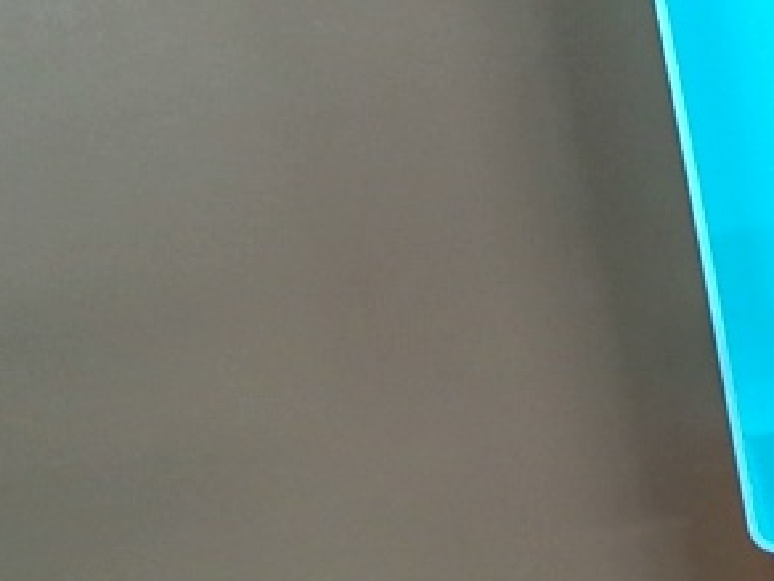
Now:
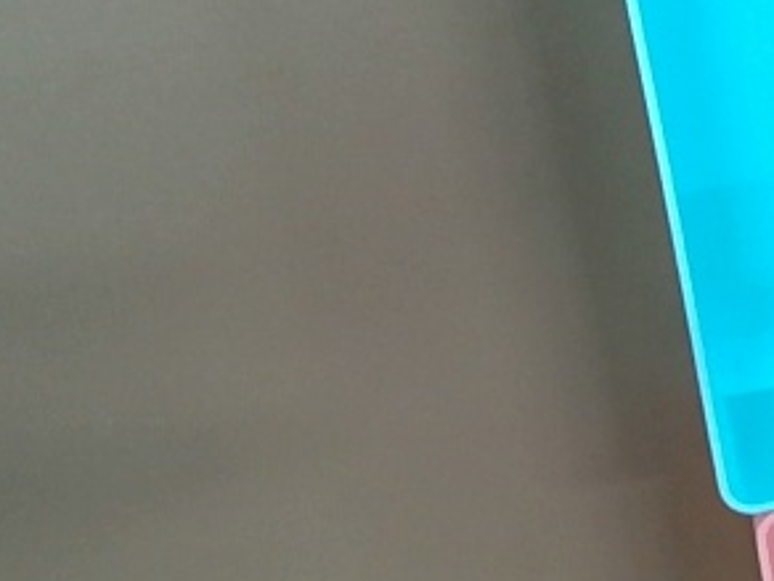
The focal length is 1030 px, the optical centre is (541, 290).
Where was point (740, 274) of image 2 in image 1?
[766, 315]
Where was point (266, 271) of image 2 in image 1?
[299, 308]
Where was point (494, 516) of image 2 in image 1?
[519, 553]
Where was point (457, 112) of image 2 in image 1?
[490, 154]
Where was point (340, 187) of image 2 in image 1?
[374, 226]
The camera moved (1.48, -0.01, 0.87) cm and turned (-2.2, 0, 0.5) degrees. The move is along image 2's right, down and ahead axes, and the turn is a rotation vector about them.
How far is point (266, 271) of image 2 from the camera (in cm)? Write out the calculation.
Same point in image 1: (299, 308)
Lens distortion: small
Without the rotation = (299, 308) rotated by (2.2, 0, -0.5) degrees = (299, 271)
Disparity in x = 299 - 266 = 33 px
Pixels from centre = 299 - 541 = -242 px
Depth = (focal length * move right - pixels from centre * move ahead) / disparity = (1030 * 1.48 - (-242) * 0.87) / 33 = (1524.4 - (-210.54)) / 33 = 1734.94 / 33 = 52.6 cm
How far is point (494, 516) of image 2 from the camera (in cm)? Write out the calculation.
Same point in image 1: (519, 553)
Lens distortion: small
Without the rotation = (519, 553) rotated by (2.2, 0, -0.5) degrees = (521, 511)
Disparity in x = 521 - 494 = 27 px
Pixels from centre = 521 - 541 = -20 px
Depth = (focal length * move right - pixels from centre * move ahead) / disparity = (1030 * 1.48 - (-20) * 0.87) / 27 = (1524.4 - (-17.4)) / 27 = 1541.8 / 27 = 57.1 cm
